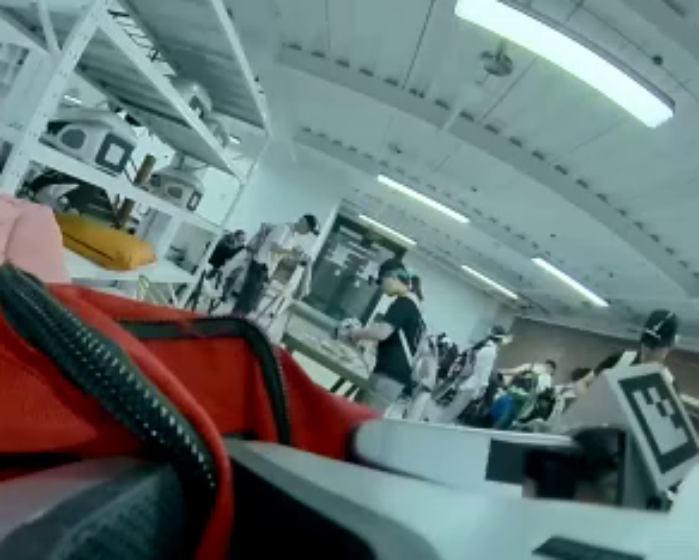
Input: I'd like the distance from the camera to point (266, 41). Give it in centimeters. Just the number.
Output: 291.9
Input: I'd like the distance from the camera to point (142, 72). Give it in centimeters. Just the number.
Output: 91.8
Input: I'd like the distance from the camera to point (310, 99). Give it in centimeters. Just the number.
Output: 384.6
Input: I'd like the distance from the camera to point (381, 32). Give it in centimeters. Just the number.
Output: 244.8
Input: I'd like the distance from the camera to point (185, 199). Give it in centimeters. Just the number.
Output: 215.2
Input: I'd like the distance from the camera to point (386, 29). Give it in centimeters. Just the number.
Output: 240.7
